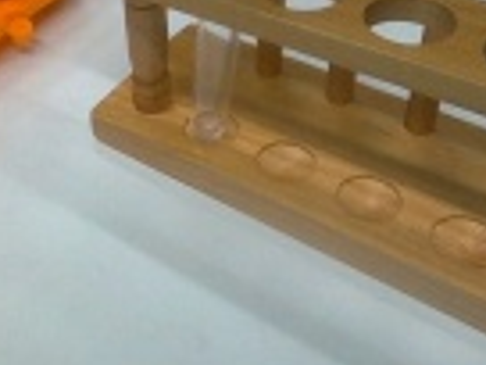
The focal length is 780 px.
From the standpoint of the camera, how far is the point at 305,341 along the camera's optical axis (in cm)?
24.4

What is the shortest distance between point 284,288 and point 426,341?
0.043 meters

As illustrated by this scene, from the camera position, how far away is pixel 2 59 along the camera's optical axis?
336 mm

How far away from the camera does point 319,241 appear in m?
0.263

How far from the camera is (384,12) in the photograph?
0.723 ft

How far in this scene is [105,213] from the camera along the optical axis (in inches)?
10.88

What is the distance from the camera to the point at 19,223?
0.892ft

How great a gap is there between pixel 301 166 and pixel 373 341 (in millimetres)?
61

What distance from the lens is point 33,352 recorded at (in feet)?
0.778

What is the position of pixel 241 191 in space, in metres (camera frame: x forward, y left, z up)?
(0.270, 0.002, -0.003)

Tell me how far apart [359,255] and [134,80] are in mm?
98

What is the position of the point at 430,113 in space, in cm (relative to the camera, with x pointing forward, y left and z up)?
(27.7, -6.1, 2.4)

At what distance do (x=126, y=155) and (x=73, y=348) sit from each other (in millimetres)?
83

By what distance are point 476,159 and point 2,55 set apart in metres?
0.199

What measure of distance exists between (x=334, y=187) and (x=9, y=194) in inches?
4.56

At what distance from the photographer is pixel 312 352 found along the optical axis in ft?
0.794

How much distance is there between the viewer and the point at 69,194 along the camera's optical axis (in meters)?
0.281

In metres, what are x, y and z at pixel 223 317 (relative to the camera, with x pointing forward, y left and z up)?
(0.249, 0.007, -0.041)
